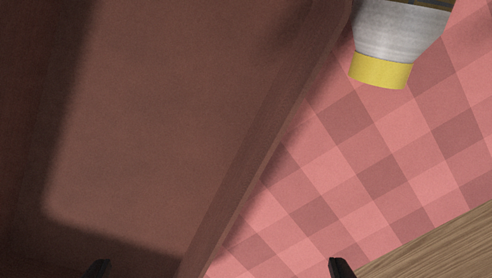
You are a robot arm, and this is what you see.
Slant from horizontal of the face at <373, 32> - 54°
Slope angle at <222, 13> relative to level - 0°
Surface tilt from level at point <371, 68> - 40°
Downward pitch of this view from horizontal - 64°
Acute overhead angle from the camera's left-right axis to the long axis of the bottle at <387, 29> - 81°
